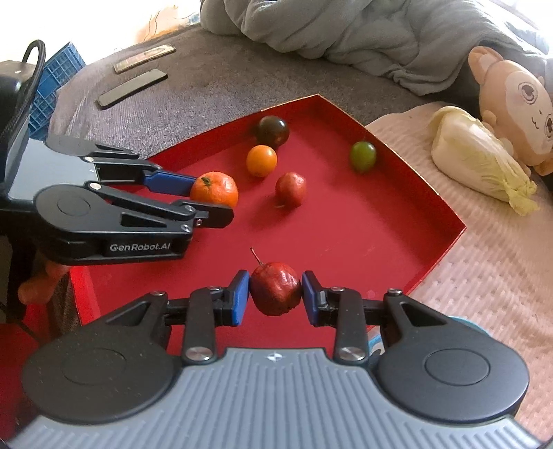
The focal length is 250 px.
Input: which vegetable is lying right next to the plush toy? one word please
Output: cabbage
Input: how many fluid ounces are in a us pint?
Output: 16 fluid ounces
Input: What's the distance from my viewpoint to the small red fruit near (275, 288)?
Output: Around 131 millimeters.
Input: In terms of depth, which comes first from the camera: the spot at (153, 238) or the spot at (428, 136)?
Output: The spot at (153, 238) is in front.
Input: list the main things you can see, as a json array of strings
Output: ["red tray", "round red fruit with a stem", "orange fruit", "small yellow-orange fruit", "small red fruit", "small green fruit", "small dark fruit", "cabbage", "plush toy", "grey blanket", "two remote-like objects", "blue crate", "two robot grippers"]
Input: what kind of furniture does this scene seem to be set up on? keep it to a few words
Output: a grey couch or bed
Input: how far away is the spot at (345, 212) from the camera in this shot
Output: The camera is 243 millimeters from the spot at (345, 212).
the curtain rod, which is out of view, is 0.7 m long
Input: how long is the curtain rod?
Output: 0.7 m
